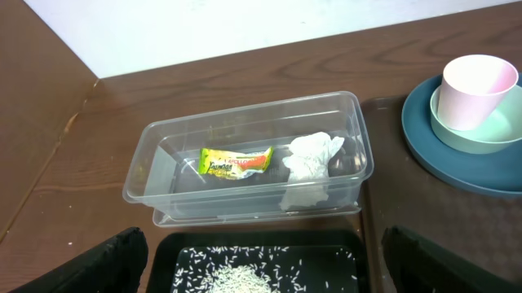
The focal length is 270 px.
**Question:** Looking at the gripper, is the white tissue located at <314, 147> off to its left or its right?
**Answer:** The white tissue located at <314, 147>? right.

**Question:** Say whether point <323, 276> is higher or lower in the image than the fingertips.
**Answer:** In the image, point <323, 276> appears lower than the fingertips.

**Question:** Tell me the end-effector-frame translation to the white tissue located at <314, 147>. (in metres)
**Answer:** Using the gripper's own axes, the move from the fingertips to the white tissue located at <314, 147> is 0.077 metres to the right, 0.102 metres down and 0.284 metres forward.

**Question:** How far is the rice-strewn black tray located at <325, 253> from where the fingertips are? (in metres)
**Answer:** roughly 0.277 metres

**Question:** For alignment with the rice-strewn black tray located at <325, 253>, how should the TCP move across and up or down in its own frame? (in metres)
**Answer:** The in-plane displacement from the gripper axis to the rice-strewn black tray located at <325, 253> amounts to 0.081 metres to the right and 0.200 metres down.

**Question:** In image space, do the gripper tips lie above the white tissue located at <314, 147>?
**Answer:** No.

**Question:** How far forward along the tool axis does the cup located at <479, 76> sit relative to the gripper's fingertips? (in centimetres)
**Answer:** 27.3 centimetres ahead.

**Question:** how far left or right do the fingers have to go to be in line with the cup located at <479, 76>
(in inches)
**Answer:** From here, 11.0 inches to the right.

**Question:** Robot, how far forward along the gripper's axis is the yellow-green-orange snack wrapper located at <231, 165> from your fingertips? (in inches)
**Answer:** Roughly 11.7 inches ahead of the tips.

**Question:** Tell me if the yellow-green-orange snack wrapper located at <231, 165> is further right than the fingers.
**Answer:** No.

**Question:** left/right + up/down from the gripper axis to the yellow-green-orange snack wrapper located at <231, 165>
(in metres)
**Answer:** Shift 0.050 metres to the left and 0.142 metres down.

